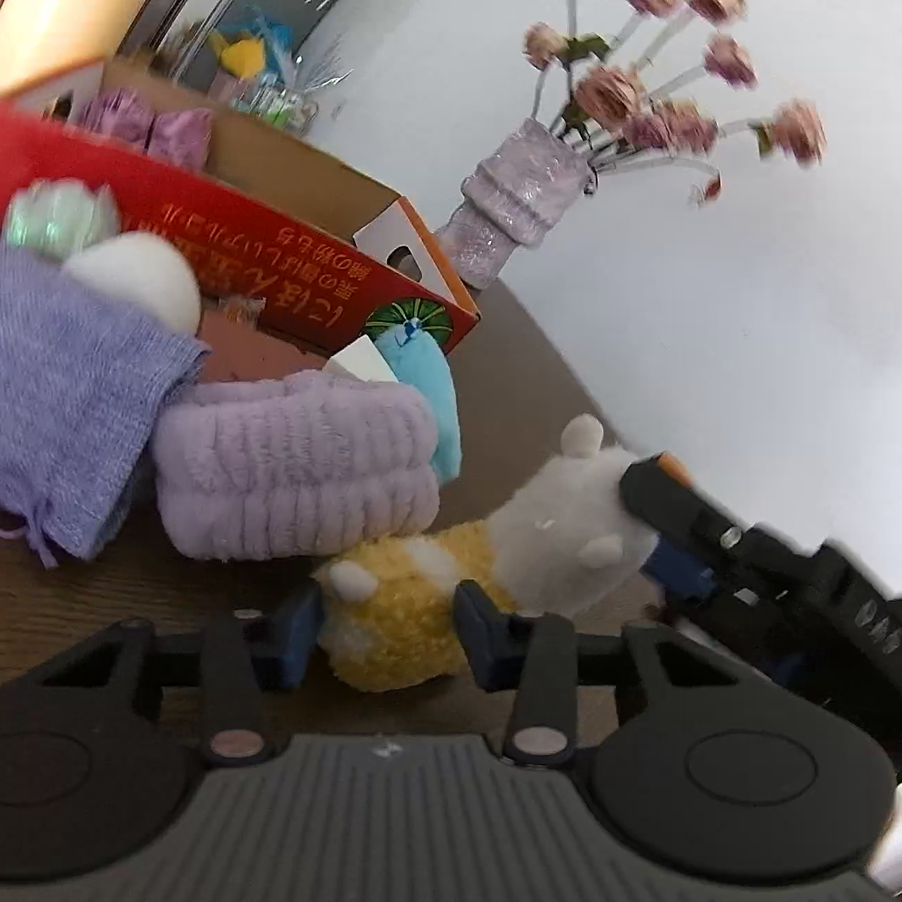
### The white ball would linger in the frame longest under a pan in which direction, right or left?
Left

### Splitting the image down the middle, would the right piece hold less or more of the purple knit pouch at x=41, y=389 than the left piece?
Less

